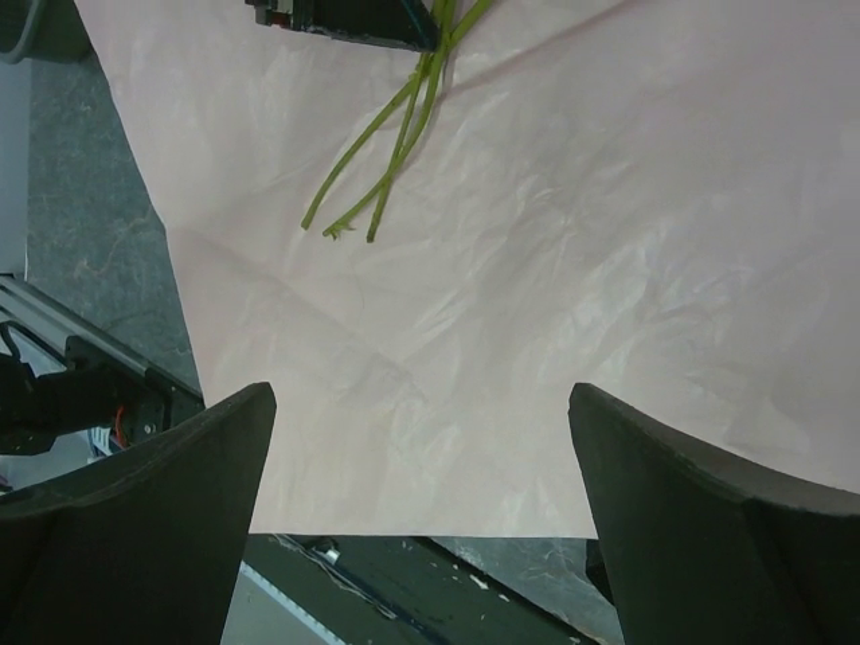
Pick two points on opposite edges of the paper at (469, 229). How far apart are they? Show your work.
True size: about 30.2 cm
Endpoints: (469, 38), (469, 534)
Size in pixels = 534 - 38 = 496 px
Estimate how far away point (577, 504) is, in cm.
29.5
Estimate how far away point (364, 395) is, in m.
0.373
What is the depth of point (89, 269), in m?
0.570
